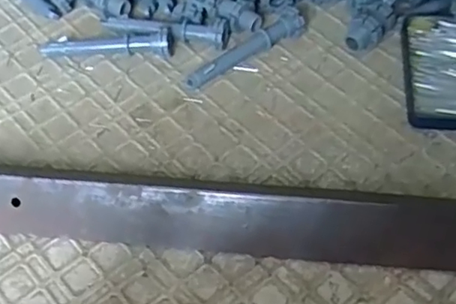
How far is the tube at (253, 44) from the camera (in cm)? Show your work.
Endpoints: (190, 89), (302, 15)
Real span ≈ 9.3 cm
Span in pixels = sqrt((302 - 190)^2 + (89 - 15)^2) = 134 px
Focal length ≈ 560 px
Depth = focal length * real span / span in pixels = 560 * 9.3 / 134 = 38.9 cm
